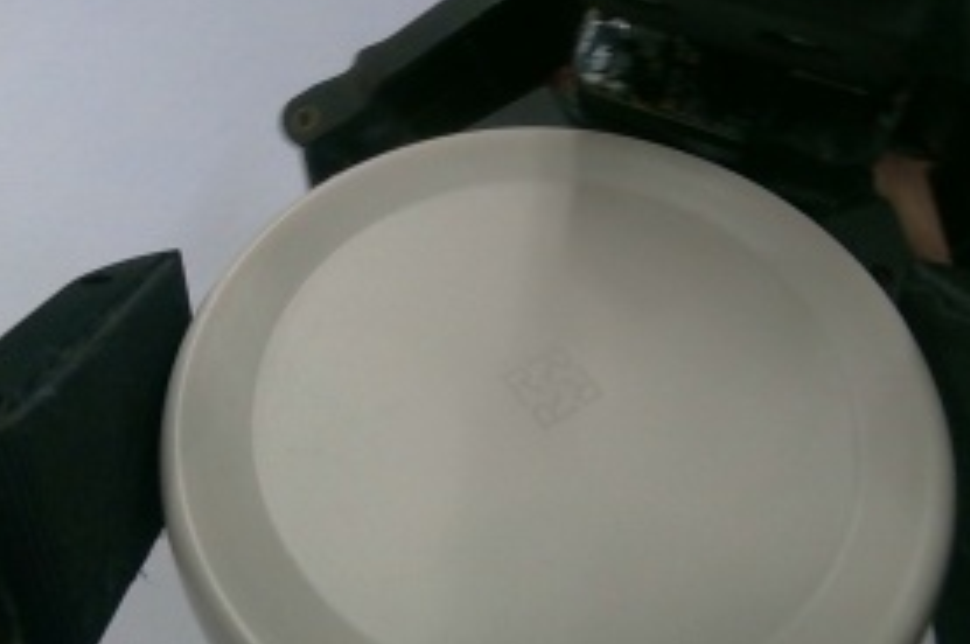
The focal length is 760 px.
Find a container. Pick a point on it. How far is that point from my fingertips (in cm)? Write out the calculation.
Where the fingertips would meet: at (524, 331), depth ≈ 10.8 cm
Container: at (555, 453), depth ≈ 7.7 cm
Ahead = object depth − fingertip depth = 7.7 − 10.8 = -3.1 cm
Right of the fingertips ≈ 0.2 cm
Down from the fingertips ≈ 1.4 cm
Total distance = √(ahead² + right² + down²) = √((-3.1)² + 0.2² + 1.4²) = 3.4 cm
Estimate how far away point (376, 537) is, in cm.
7.2
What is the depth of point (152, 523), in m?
0.08
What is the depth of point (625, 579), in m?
0.07
